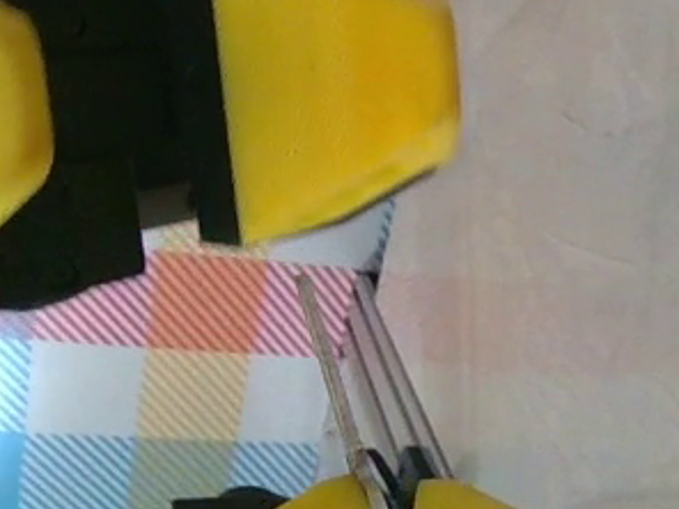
Q: Depth check: is pixel 469,196 in front of pixel 143,102 from the camera's point of view?
A: no
Q: For pixel 420,312 and pixel 281,24, which is farther from the camera? Tell me briefly.
A: Probably pixel 420,312.
Q: Estimate the real-world distance between pixel 420,312 and pixel 551,67. Tell me briefly.
A: Somewhere around 8.2in.
Q: Which of the two, pixel 551,67 or pixel 83,193, is further from the camera? Tell me briefly.
A: Pixel 551,67 lies farther out.
